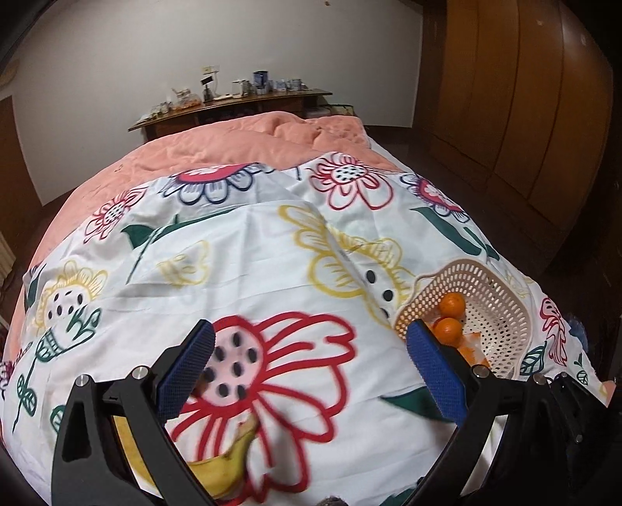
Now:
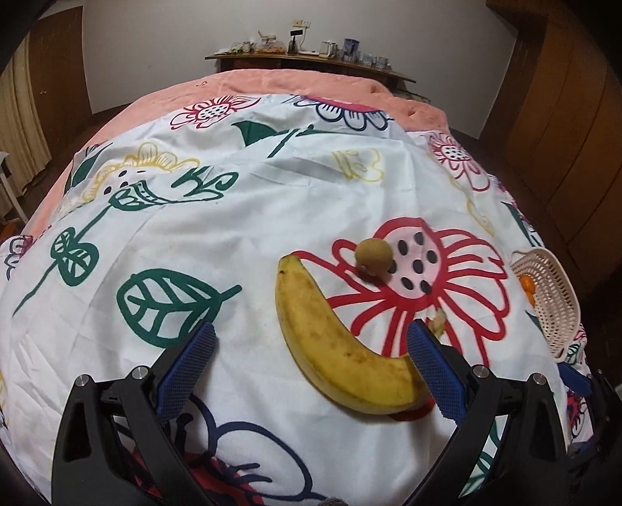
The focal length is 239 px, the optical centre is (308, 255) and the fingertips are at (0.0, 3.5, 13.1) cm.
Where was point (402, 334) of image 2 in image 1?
[216, 440]
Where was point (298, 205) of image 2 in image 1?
[135, 334]
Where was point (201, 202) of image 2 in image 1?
[78, 347]
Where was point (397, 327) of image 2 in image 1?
[210, 435]
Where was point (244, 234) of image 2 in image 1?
[101, 370]
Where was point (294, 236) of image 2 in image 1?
[131, 365]
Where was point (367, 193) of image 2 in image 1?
[194, 298]
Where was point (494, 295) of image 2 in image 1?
[324, 389]
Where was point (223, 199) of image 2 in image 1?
[93, 338]
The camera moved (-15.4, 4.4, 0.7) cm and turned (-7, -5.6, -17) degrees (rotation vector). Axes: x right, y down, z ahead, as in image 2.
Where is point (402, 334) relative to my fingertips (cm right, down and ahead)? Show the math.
Same point in image 1: (216, 440)
Lens distortion: too large to triangulate
Depth by eye ≈ 14.2 cm
Right of the camera ≈ 6.2 cm
Down from the camera ≈ 5.2 cm
From the fingertips = (right, down, depth) − fingertips = (6.2, 5.2, 14.2) − (0.0, 3.5, 13.1) = (6.2, 1.7, 1.1) cm
Would the fingertips close on that exact spot? no
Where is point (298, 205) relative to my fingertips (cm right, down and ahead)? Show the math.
Same point in image 1: (135, 334)
Lens distortion: too large to triangulate
Depth by eye ≈ 19.5 cm
Right of the camera = (x − centre x) × depth / focal length = (298 − 308) × 19.5 / 239 = -0.8 cm
Down from the camera = (y − centre y) × depth / focal length = (205 − 255) × 19.5 / 239 = -4.1 cm
From the fingertips = (right, down, depth) − fingertips = (-0.8, -4.1, 19.5) − (0.0, 3.5, 13.1) = (-0.8, -7.6, 6.4) cm
Would the fingertips close on that exact spot? no
